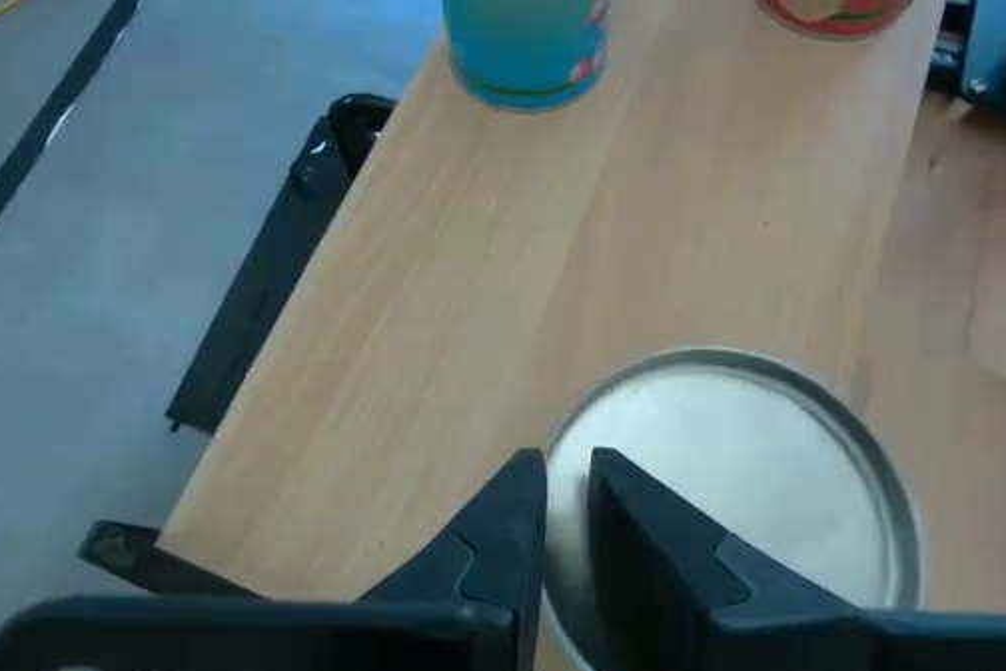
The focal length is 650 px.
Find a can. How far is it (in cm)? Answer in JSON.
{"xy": [527, 40], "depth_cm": 23.2}
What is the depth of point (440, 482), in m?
0.214
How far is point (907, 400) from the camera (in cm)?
36.3
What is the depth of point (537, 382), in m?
0.224
